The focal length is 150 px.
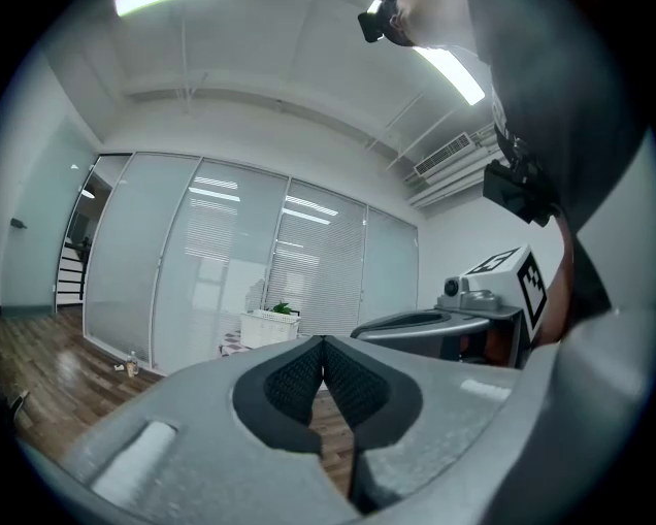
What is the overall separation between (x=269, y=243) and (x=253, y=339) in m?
0.972

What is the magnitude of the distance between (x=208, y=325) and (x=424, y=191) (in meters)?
3.358

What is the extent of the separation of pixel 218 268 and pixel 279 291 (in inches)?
25.14

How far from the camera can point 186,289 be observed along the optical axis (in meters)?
1.158

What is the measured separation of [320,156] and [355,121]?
757mm

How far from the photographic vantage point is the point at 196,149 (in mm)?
1295

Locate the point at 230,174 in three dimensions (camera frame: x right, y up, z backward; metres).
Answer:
(-1.104, 0.999, -1.455)

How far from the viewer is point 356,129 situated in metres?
2.057

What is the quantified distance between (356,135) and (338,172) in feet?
3.056

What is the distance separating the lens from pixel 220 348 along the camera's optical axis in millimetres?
799

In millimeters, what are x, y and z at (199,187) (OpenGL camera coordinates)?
(-1396, 821, -1304)

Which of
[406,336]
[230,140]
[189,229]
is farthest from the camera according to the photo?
[230,140]

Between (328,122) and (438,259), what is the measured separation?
284.4 centimetres

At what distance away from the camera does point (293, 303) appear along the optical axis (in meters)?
1.546

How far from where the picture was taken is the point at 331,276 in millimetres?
1752

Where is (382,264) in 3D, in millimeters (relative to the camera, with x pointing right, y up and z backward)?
(740, -29, -2068)

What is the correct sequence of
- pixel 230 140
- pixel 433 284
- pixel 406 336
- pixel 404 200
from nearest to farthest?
pixel 406 336 < pixel 230 140 < pixel 433 284 < pixel 404 200

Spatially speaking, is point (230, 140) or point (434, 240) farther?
point (434, 240)

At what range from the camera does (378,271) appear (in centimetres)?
202.0

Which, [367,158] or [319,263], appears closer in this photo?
[319,263]

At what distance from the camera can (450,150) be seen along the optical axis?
4.687 ft

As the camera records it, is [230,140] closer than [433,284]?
Yes

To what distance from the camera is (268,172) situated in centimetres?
162.0
